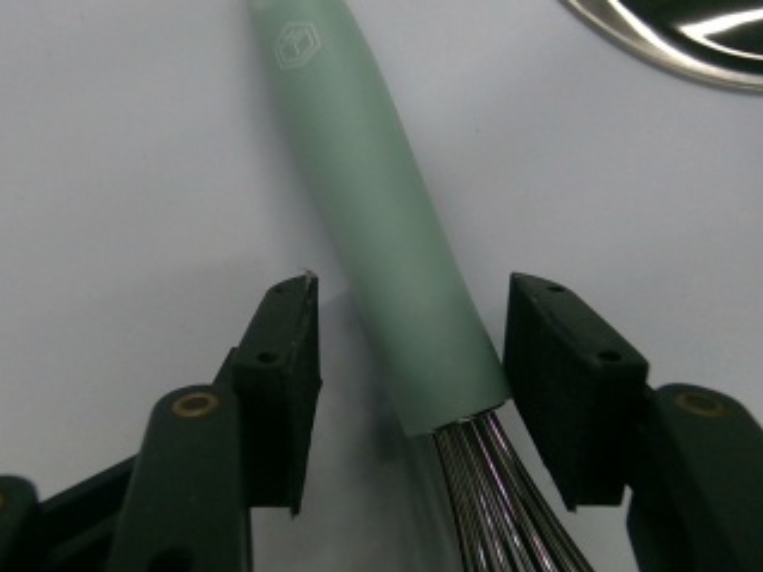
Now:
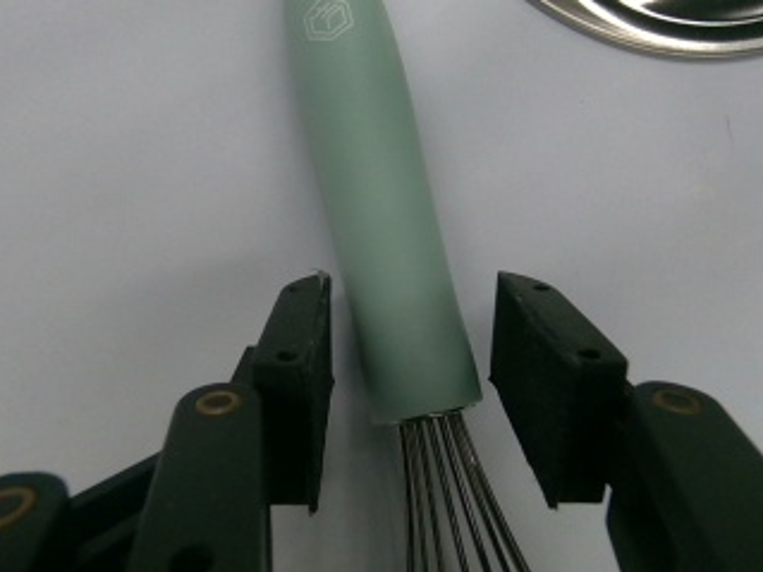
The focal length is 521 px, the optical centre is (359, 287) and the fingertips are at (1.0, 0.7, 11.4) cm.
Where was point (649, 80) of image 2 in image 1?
[713, 111]
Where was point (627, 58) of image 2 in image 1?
[687, 88]
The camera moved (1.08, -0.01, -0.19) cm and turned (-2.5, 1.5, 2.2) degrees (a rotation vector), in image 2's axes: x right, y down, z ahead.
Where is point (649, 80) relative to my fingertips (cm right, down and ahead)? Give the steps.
In image 1: (713, 111)
Lens distortion: small
Corrected for the turn = (713, 111) rotated by (2.5, -1.5, -2.2) degrees = (692, 75)
Disparity in x = 692 - 649 = 43 px
Pixels from centre = 692 - 359 = 333 px
Depth = (focal length * move right - pixels from centre * move ahead) / disparity = (521 * 1.08 - 333 * (-0.19)) / 43 = (562.68 - (-63.27)) / 43 = 625.95 / 43 = 14.6 cm
Right of the camera = (x - centre x) * depth / focal length = (649 - 359) * 14.6 / 521 = 8.1 cm
Down from the camera = (y - centre y) * depth / focal length = (80 - 287) * 14.6 / 521 = -5.8 cm
Offset = (right, down, depth) - fingertips = (8.1, -5.8, 14.6) - (1.0, 0.7, 11.4) = (7.1, -6.5, 3.2) cm
Between the fingers? no
